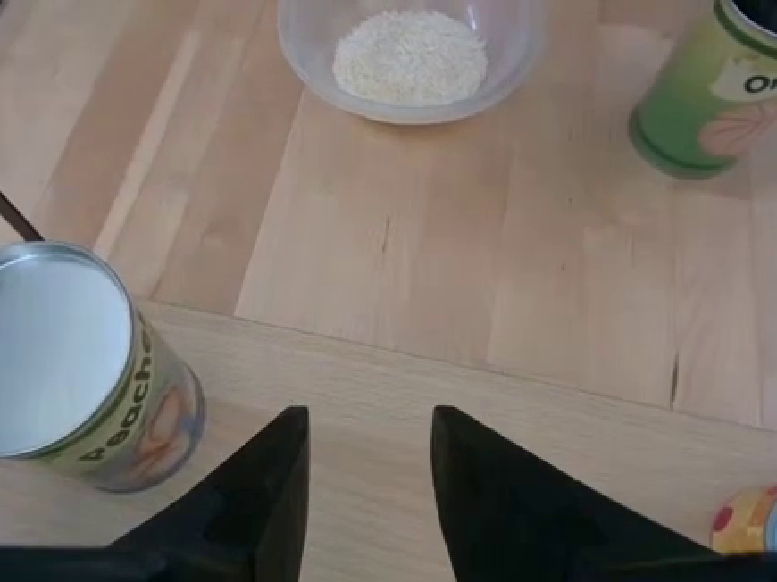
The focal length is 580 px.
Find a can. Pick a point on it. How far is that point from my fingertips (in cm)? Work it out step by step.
Where the fingertips would meet: at (367, 428), depth ≈ 11.0 cm
Can: at (52, 384), depth ≈ 17.0 cm
Ahead = object depth − fingertip depth = 17.0 − 11.0 = 6.0 cm
Right of the fingertips ≈ -8.7 cm
Down from the fingertips ≈ -0.2 cm
Total distance = √(ahead² + right² + down²) = √(6.0² + (-8.7)² + (-0.2)²) = 10.6 cm
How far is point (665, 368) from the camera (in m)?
0.305
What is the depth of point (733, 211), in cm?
33.9
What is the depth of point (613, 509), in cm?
6.7
